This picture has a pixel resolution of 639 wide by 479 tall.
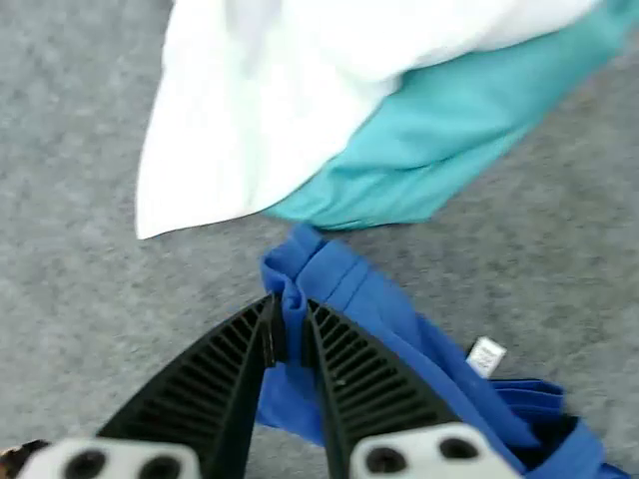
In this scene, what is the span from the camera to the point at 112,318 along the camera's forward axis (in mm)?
223

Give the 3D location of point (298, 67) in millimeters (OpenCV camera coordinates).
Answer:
(-4, -61, 167)

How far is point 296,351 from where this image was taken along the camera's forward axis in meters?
0.129

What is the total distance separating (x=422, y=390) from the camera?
9.0 centimetres

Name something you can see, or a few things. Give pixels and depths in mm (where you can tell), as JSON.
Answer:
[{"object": "white shirt", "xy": [280, 90], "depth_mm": 170}, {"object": "rumpled teal shirt", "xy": [449, 150]}]

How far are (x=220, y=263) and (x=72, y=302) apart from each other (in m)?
0.076

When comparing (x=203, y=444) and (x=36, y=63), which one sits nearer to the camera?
(x=203, y=444)

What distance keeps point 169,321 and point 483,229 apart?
156mm

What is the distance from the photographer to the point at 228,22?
6.31 inches

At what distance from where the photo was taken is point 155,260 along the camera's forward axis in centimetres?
20.8

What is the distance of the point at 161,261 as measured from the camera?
20.8cm

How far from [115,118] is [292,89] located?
7.2cm

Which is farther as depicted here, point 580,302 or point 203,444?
point 580,302

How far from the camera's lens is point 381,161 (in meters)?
0.168

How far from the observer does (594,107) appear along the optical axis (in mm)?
184

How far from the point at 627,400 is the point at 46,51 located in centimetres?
33.2

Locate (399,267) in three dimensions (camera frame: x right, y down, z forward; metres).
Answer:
(0.043, 0.016, 0.213)
